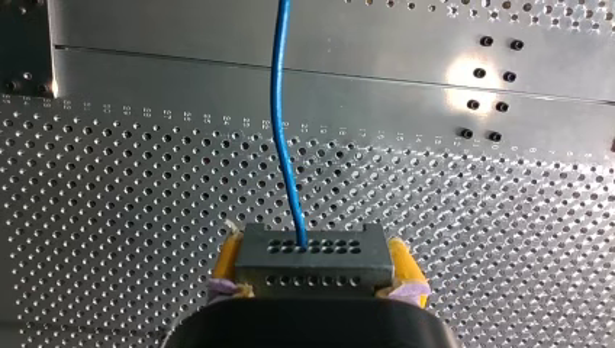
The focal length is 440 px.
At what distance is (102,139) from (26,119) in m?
0.077

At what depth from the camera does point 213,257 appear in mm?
496

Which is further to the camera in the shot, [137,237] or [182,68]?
[137,237]

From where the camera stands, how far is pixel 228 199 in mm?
473

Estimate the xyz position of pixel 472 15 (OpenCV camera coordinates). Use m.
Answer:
(0.154, -0.162, 0.416)

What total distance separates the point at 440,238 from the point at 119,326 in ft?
1.277

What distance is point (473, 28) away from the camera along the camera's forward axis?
420mm

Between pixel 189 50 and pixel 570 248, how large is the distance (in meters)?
0.462

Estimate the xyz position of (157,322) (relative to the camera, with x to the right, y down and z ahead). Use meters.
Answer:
(-0.180, 0.162, 0.520)

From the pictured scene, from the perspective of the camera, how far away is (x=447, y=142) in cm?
45.4

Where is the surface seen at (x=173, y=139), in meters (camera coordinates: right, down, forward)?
(-0.141, -0.048, 0.452)

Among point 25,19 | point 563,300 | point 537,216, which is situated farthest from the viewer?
point 563,300

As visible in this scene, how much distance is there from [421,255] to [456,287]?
6.0cm

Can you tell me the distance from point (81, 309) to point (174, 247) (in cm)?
14.1

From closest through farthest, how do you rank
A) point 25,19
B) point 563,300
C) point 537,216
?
point 25,19
point 537,216
point 563,300

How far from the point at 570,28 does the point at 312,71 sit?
0.823ft

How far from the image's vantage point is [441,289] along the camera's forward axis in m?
0.508

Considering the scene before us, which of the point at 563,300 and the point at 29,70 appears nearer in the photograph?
the point at 29,70

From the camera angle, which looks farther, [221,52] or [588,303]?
[588,303]

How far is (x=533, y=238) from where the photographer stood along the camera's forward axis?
0.489 metres

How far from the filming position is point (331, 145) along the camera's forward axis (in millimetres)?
458

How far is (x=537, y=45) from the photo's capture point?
42.5 centimetres

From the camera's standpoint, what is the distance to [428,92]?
0.438m
